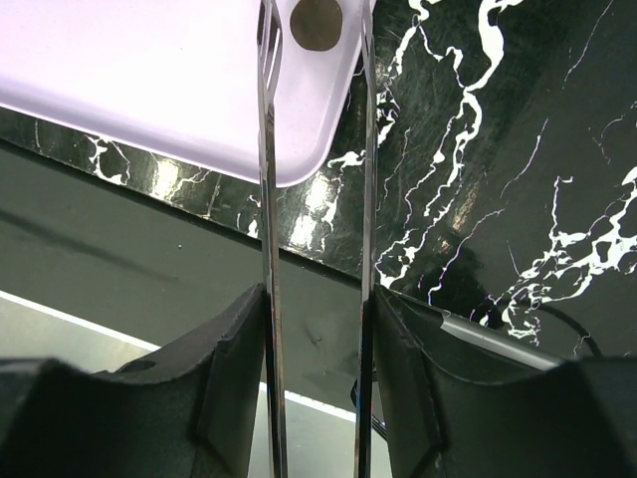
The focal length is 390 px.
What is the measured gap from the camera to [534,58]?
0.224 meters

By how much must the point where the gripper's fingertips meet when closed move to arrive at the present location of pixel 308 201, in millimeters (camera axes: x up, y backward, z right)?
(48, -120, -8)

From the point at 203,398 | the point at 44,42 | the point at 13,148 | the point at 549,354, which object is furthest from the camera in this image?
the point at 549,354

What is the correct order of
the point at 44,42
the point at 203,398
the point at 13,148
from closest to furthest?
the point at 203,398 < the point at 44,42 < the point at 13,148

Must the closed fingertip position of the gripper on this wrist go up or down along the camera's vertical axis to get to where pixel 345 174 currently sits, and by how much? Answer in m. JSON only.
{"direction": "up", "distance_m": 0.065}

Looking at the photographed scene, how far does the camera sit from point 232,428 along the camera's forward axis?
93 millimetres

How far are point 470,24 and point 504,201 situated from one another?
0.367ft

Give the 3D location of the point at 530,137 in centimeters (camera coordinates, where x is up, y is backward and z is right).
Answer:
(6.6, -24.3, 13.0)

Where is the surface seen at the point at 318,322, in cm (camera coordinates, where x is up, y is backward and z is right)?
(-6.2, -30.7, -0.3)

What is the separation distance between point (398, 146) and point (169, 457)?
22.4cm

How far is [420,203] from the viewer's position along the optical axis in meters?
0.265

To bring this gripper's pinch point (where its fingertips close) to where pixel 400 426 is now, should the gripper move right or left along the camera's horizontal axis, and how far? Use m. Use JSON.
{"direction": "right", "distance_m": 0.021}

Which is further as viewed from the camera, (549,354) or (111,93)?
(549,354)

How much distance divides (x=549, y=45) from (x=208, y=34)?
19.7cm

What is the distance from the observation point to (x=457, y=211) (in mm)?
266

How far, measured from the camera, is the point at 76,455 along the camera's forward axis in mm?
41

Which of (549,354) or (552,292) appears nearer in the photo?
(552,292)

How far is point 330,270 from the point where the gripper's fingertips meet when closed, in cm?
14.2

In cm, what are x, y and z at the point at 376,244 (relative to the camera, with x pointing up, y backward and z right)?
(-0.1, -28.0, 3.9)

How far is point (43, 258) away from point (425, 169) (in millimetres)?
291

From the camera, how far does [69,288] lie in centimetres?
30.6

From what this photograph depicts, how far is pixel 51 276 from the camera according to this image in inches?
11.89

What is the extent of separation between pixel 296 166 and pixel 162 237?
114 millimetres

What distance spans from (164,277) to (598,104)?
0.315 m

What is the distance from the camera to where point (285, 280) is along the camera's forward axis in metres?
0.294

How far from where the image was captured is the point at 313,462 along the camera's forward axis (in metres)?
0.380

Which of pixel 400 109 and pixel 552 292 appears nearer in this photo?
pixel 400 109
